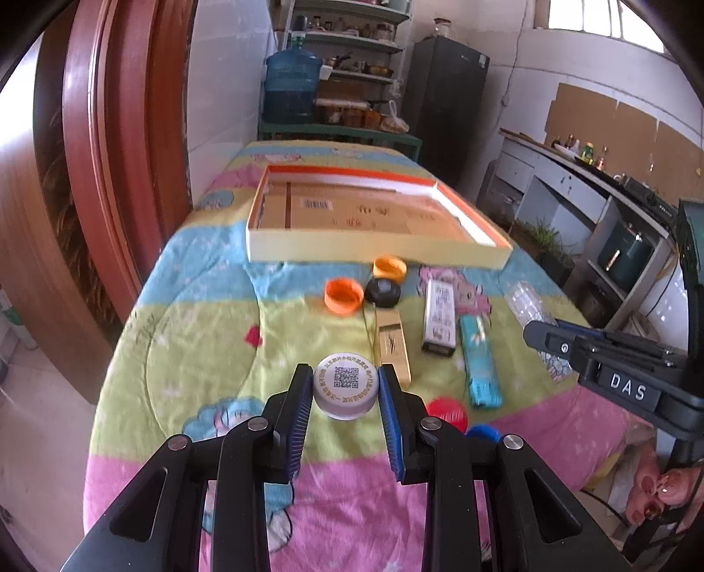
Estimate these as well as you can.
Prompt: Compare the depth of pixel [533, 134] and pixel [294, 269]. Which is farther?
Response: pixel [533, 134]

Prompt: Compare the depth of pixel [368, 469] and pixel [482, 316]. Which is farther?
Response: pixel [482, 316]

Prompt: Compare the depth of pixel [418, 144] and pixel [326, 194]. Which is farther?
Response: pixel [418, 144]

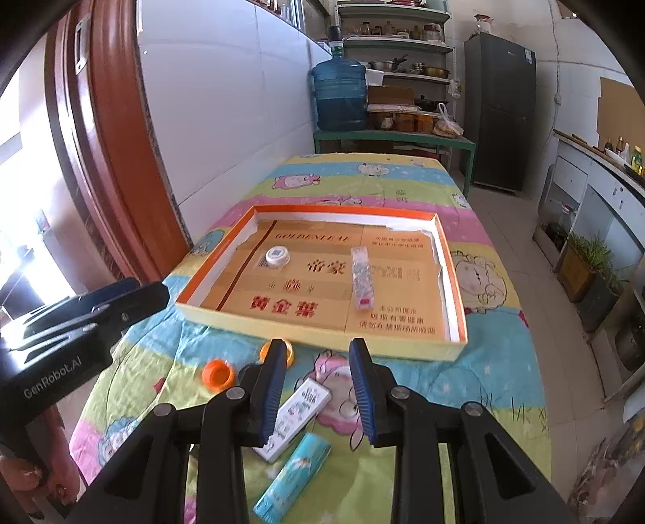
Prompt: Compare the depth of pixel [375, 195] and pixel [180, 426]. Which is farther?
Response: pixel [375, 195]

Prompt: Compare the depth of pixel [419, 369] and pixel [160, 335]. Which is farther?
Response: pixel [160, 335]

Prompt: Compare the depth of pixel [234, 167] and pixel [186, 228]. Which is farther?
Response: pixel [234, 167]

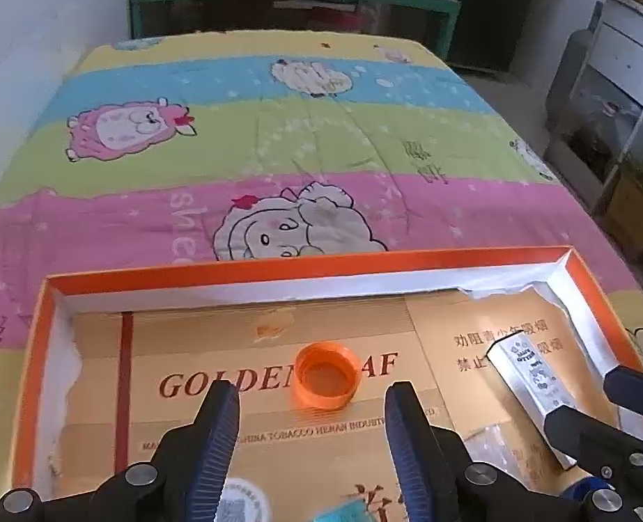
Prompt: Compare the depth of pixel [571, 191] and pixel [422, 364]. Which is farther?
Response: pixel [571, 191]

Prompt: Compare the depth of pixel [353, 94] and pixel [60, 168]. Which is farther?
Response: pixel [353, 94]

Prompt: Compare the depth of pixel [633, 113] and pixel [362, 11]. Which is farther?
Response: pixel [362, 11]

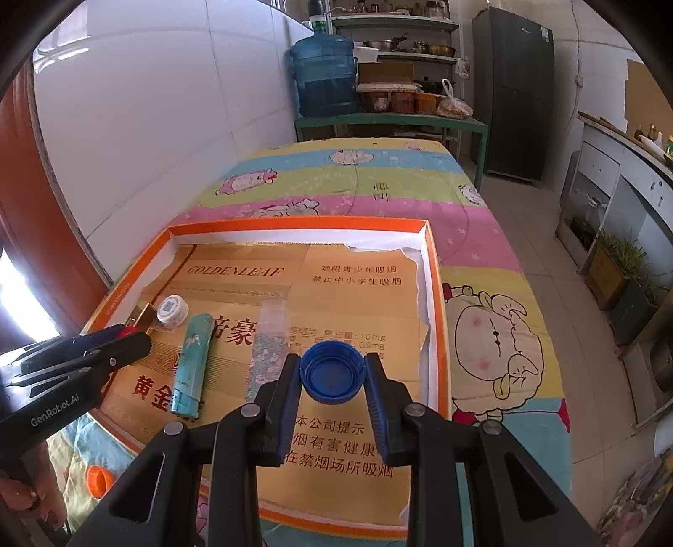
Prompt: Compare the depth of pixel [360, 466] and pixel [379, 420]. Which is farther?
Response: pixel [360, 466]

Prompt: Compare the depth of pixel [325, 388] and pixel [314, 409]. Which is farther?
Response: pixel [314, 409]

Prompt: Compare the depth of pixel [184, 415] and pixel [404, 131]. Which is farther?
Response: pixel [404, 131]

